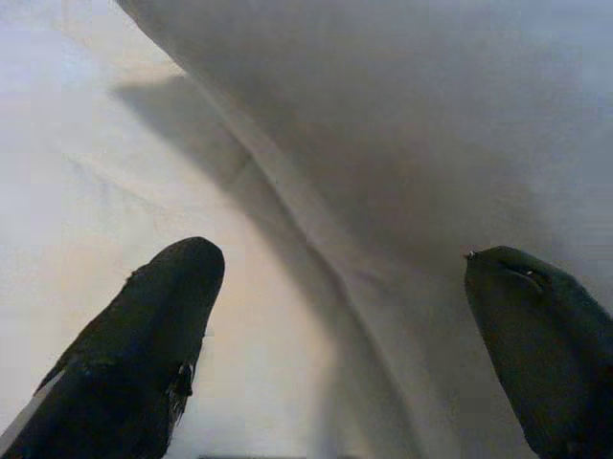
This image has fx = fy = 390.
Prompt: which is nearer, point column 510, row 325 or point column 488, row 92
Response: point column 510, row 325

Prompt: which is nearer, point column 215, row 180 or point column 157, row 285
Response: point column 157, row 285

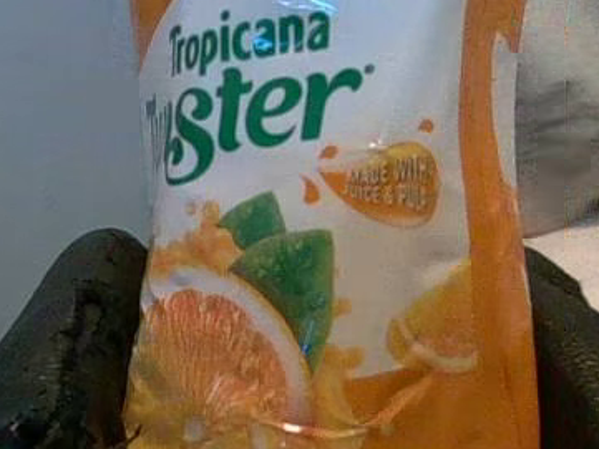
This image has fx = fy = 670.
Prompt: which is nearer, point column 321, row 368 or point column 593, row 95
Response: point column 321, row 368

